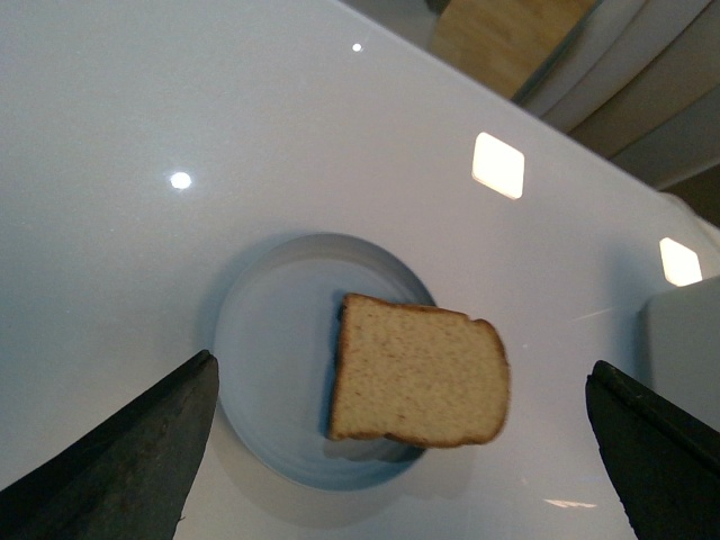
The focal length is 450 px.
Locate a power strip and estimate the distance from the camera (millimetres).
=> I can't see the power strip here.
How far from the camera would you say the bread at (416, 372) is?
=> Somewhere near 352 mm.
